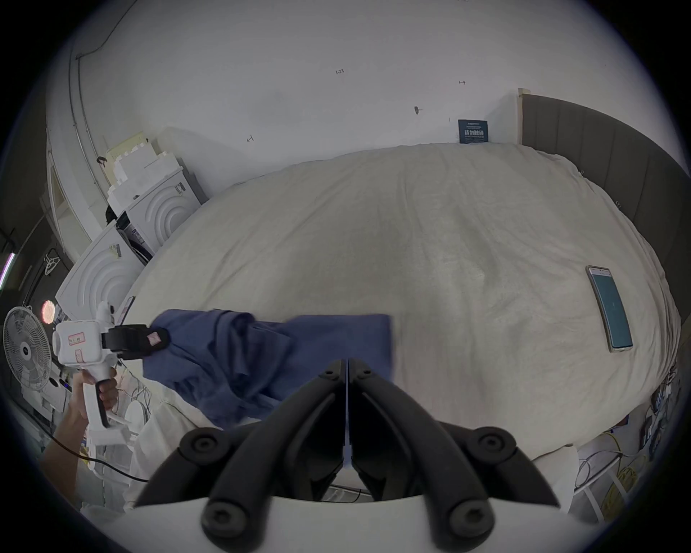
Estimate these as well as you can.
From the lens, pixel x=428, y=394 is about 18.3 centimeters away.
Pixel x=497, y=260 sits 26.5 centimeters from the camera.
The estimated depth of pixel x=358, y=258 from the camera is 34.8 centimeters.
